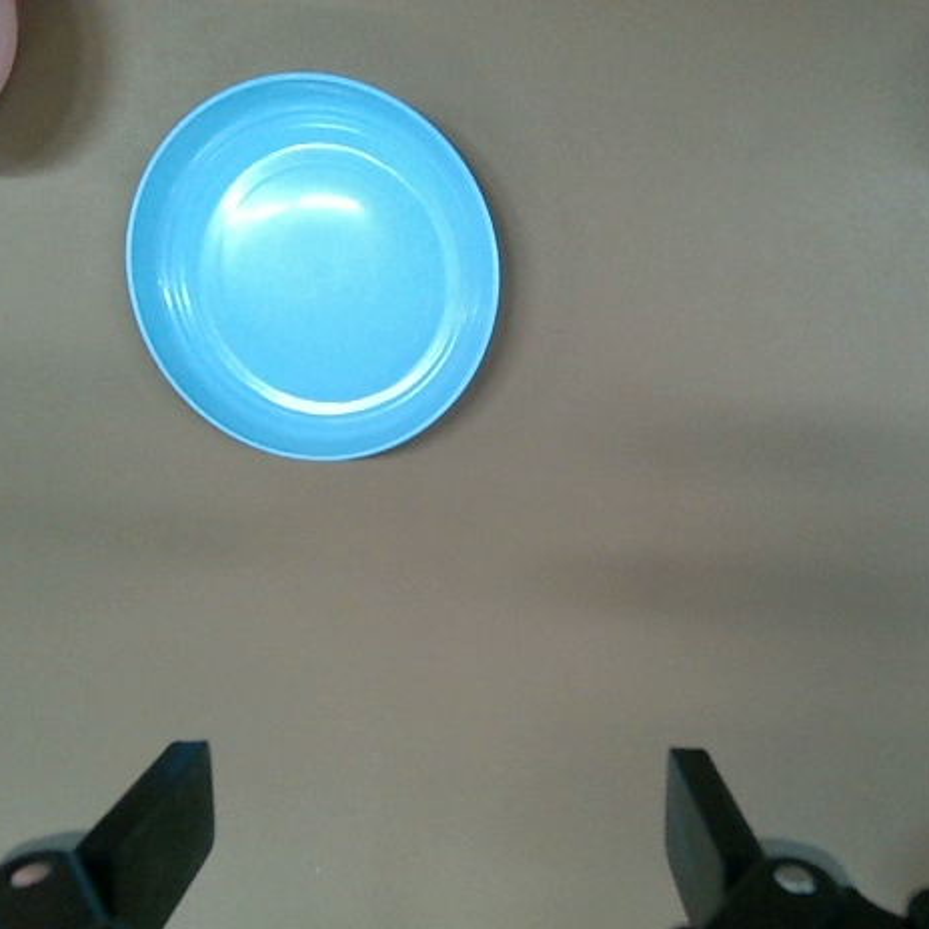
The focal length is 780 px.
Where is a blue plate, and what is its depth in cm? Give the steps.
Position in the image: (313, 265)
Opposite edges: (174, 127), (452, 405)
Size in pixels = √((452 − 174)² + (405 − 127)²) = 393 px
Real size ≈ 20.2 cm
Distance from the camera = focal length × real size / size in pixels = 780 × 20.2 / 393 = 40.1 cm
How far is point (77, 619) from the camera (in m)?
0.49
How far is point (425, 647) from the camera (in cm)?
49.3
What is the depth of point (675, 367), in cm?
44.1
